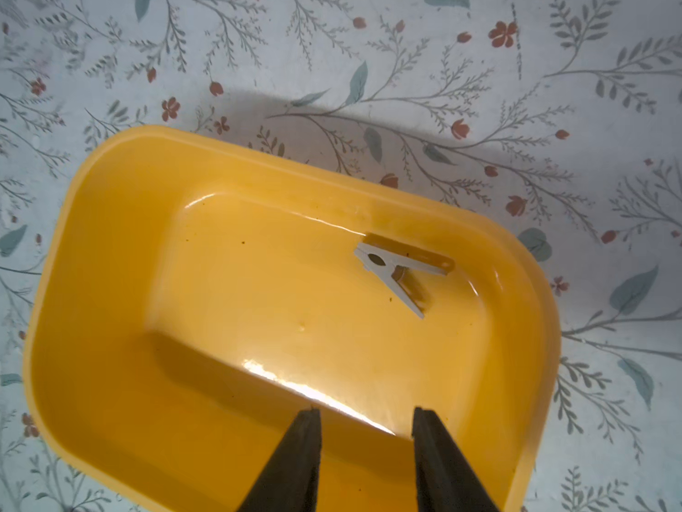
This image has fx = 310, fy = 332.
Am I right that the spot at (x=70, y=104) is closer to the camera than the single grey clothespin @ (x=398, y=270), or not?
no
